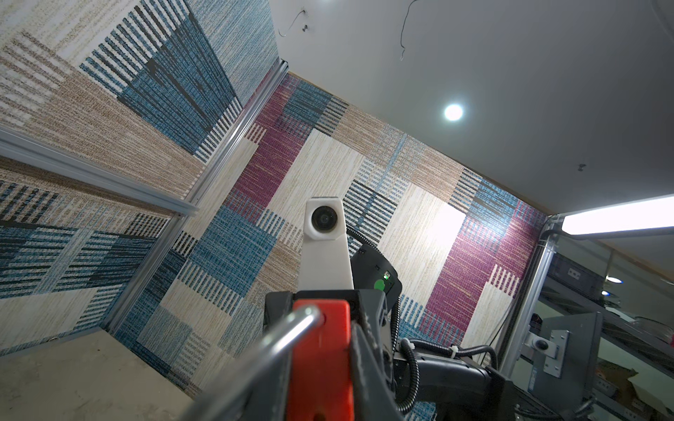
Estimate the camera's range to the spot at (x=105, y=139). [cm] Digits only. 45.5
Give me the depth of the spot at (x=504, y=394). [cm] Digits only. 33.7
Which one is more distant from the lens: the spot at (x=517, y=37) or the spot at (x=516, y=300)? spot at (x=517, y=37)
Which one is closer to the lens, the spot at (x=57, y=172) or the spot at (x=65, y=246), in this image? spot at (x=57, y=172)
